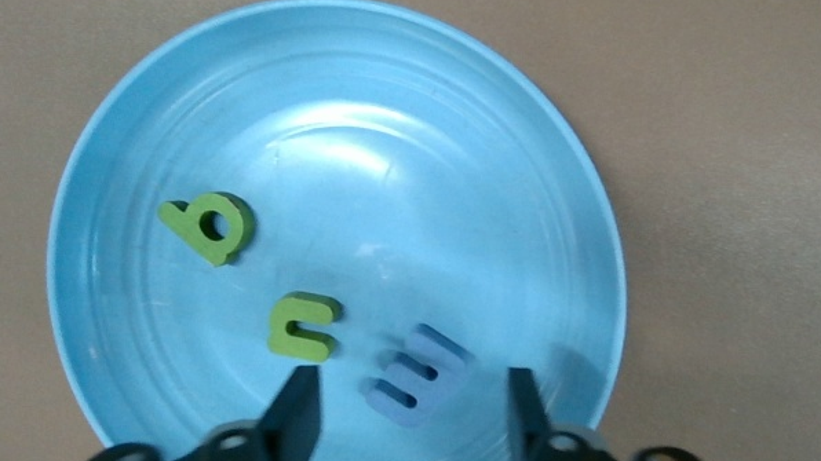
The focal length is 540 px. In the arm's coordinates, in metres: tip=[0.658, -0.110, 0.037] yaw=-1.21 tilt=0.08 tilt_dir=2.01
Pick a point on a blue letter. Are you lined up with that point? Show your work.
Blue letter: pixel (418, 373)
Going straight down, the gripper lands at: (422, 375)
Error right in the image ≈ -0.001 m
Error up in the image ≈ 0.000 m
Image right, in the arm's axes = (cos(yaw), sin(yaw)) = (cos(-1.21), sin(-1.21)) = (0.353, -0.936)
Image up, in the arm's axes = (-sin(yaw), cos(yaw)) = (0.936, 0.353)
Move = error right × image right + error up × image up = -0.001 × (0.353, -0.936) + 0.000 × (0.936, 0.353) = (0.000, 0.001) m
New position = tip + move = (0.658, -0.110) + (0.000, 0.001) = (0.658, -0.109) m
Length of the move = √(0.000² + 0.001²) = 0.001 m
Lined up (within 0.02 m)? 0.001 < 0.02, so yes
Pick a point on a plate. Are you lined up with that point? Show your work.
Plate: pixel (413, 109)
Going straight down, the gripper lands at: (422, 375)
Error right in the image ≈ 0.000 m
Error up in the image ≈ 0.094 m
Image right, in the arm's axes = (cos(yaw), sin(yaw)) = (cos(-1.21), sin(-1.21)) = (0.353, -0.936)
Image up, in the arm's axes = (-sin(yaw), cos(yaw)) = (0.936, 0.353)
Move = error right × image right + error up × image up = 0.000 × (0.353, -0.936) + 0.094 × (0.936, 0.353) = (0.088, 0.033) m
New position = tip + move = (0.658, -0.110) + (0.088, 0.033) = (0.746, -0.077) m
Length of the move = √(0.088² + 0.033²) = 0.094 m
Lined up (within 0.02 m)? 0.094 ≥ 0.02, so no
